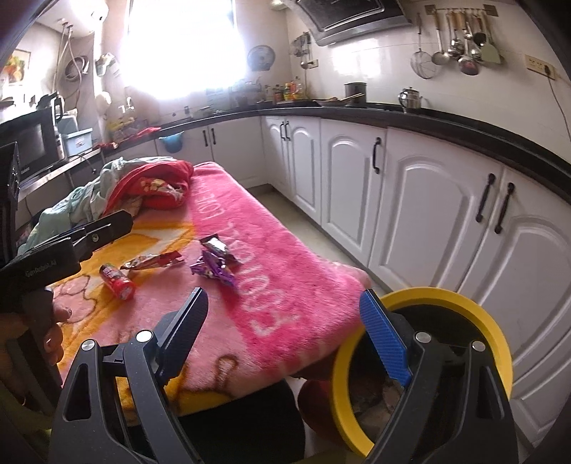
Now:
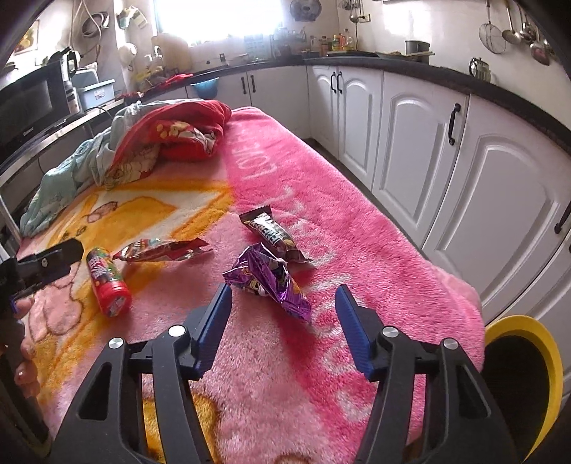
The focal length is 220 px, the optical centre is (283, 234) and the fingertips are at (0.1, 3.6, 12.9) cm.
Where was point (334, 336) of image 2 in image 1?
[250, 294]
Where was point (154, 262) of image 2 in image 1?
[148, 269]
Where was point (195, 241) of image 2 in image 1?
[174, 253]
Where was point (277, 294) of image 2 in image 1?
[219, 273]
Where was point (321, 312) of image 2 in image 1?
[243, 283]
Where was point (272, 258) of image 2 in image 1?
[216, 257]
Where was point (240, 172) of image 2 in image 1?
[200, 216]
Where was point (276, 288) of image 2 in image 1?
[218, 270]
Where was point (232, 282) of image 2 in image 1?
[195, 271]
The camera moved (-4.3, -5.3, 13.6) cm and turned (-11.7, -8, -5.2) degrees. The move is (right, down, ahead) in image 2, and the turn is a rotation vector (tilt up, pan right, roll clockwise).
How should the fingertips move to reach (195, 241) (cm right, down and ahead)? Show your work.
In image 1: (174, 253)
Lens distortion: small
Without the rotation = (174, 253) rotated by (11.7, 8, 5.2) degrees = (210, 200)
Parallax in y = 200 - 241 = -41 px
Pixels from centre = 200 - 234 = -34 px
Depth = (focal length · move down - pixels from centre · move ahead) / parallax = (220 · (-5.3) - (-34) · 13.6) / (-41) = (-1166 - (-462.4)) / (-41) = -703.6 / (-41) = 17.2 cm
Right of the camera ≈ -7.4 cm
Down from the camera ≈ 0.6 cm
From the fingertips = (right, down, depth) - fingertips = (-7.4, 0.6, 17.2) - (0.1, 3.6, 12.9) = (-7.5, -3.0, 4.3) cm
Between the fingers? no
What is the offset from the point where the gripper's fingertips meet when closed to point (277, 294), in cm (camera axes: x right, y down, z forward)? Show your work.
In image 1: (219, 273)
Lens distortion: small
Without the rotation = (219, 273) rotated by (11.7, 8, 5.2) degrees = (251, 223)
Parallax in y = 223 - 294 = -71 px
Pixels from centre = 223 - 234 = -11 px
Depth = (focal length · move down - pixels from centre · move ahead) / parallax = (220 · (-5.3) - (-11) · 13.6) / (-71) = (-1166 - (-149.6)) / (-71) = -1016.4 / (-71) = 14.3 cm
Right of the camera = (x - centre x) · depth / focal length = (277 - 283) · 14.3 / 220 = -0.4 cm
Down from the camera = (y - centre y) · depth / focal length = (294 - 234) · 14.3 / 220 = 3.9 cm
From the fingertips = (right, down, depth) - fingertips = (-0.4, 3.9, 14.3) - (0.1, 3.6, 12.9) = (-0.5, 0.3, 1.4) cm
Between the fingers? maybe
